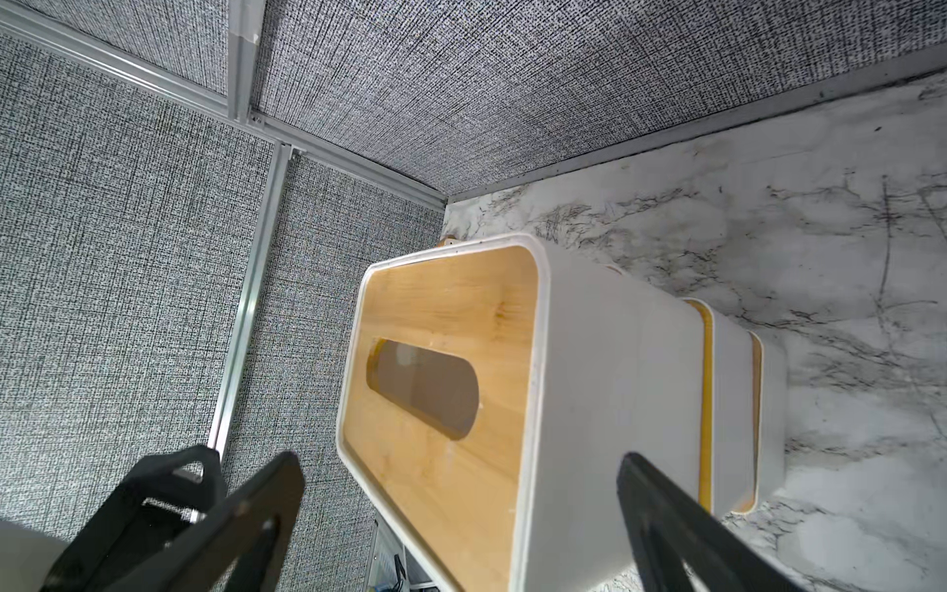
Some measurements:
Horizontal and vertical move so the jaws point at the bamboo-lidded tissue box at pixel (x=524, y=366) (cm)? Tell me briefly.
2.1 cm to the right and 1.4 cm up.
What distance separates the bamboo-lidded tissue box from the camera (cm)? Tell me briefly.
About 11.4 cm.
